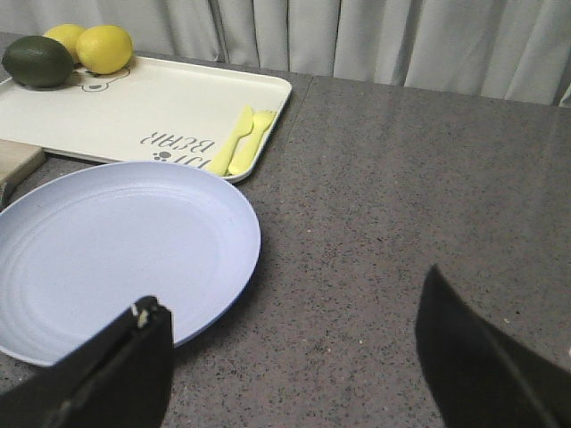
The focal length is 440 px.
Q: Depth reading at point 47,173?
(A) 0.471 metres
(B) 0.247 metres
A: A
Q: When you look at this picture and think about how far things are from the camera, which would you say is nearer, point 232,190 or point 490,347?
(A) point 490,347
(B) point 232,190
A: A
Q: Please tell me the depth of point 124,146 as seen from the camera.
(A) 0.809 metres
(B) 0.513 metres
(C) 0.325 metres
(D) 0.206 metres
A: B
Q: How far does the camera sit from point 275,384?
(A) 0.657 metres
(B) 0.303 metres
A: B
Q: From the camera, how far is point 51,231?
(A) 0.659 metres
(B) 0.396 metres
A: B
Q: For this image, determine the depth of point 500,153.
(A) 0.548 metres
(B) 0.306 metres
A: A
